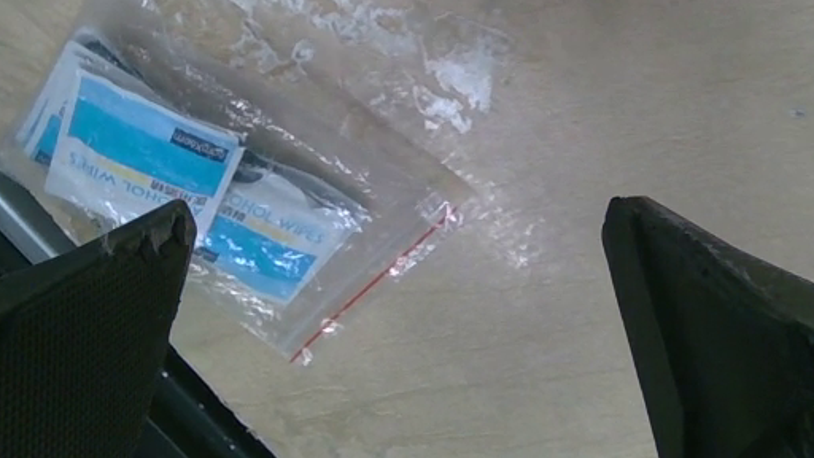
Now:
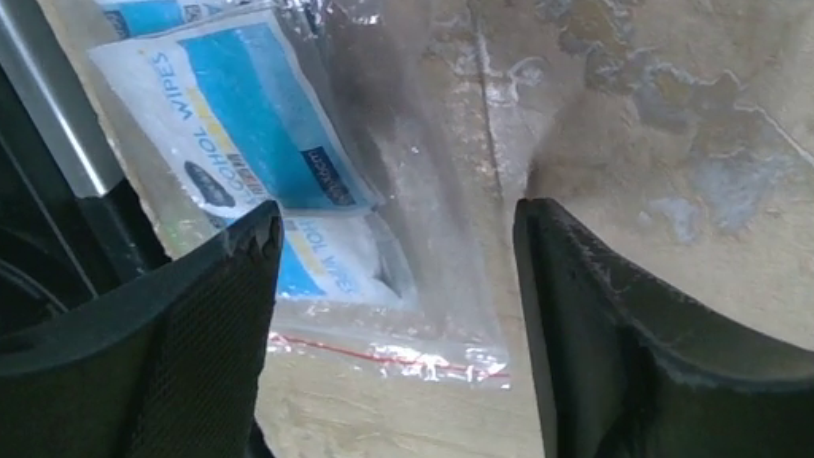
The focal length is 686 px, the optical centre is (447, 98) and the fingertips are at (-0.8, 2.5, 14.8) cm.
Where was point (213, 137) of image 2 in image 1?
[133, 180]
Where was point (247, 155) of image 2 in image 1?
[159, 176]
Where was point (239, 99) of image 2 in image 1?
[116, 138]
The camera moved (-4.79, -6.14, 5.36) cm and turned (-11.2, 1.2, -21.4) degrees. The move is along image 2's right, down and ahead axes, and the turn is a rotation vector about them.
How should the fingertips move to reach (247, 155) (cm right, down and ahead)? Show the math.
Match in image 1: (159, 176)
Lens distortion: small
Without the rotation = (159, 176) rotated by (11.2, -1.2, 21.4) degrees = (155, -71)
Disparity in y = -71 - 155 = -226 px
Pixels from centre = -71 - 98 = -169 px
Depth = (focal length × move down - pixels from centre × move ahead) / disparity = (686 × (-6.14) - (-169) × 5.36) / (-226) = (-4212.04 - (-905.84)) / (-226) = -3306.2 / (-226) = 14.6 cm
Right of the camera = (x - centre x) × depth / focal length = (247 - 447) × 14.6 / 686 = -4.3 cm
Down from the camera = (y - centre y) × depth / focal length = (155 - 98) × 14.6 / 686 = 1.2 cm
From the fingertips = (right, down, depth) - fingertips = (-4.3, 1.2, 14.6) - (-0.8, 2.5, 14.8) = (-3.5, -1.3, -0.2) cm
Between the fingers? maybe
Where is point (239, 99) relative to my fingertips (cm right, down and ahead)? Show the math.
Match in image 1: (116, 138)
Lens distortion: small
Without the rotation = (116, 138) rotated by (11.2, -1.2, 21.4) degrees = (124, -126)
Disparity in y = -126 - 99 = -225 px
Pixels from centre = -126 - 98 = -224 px
Depth = (focal length × move down - pixels from centre × move ahead) / disparity = (686 × (-6.14) - (-224) × 5.36) / (-225) = (-4212.04 - (-1200.64)) / (-225) = -3011.4 / (-225) = 13.4 cm
Right of the camera = (x - centre x) × depth / focal length = (239 - 447) × 13.4 / 686 = -4.1 cm
Down from the camera = (y - centre y) × depth / focal length = (99 - 98) × 13.4 / 686 = 0.0 cm
From the fingertips = (right, down, depth) - fingertips = (-4.1, 0.0, 13.4) - (-0.8, 2.5, 14.8) = (-3.3, -2.5, -1.4) cm
Between the fingers? no
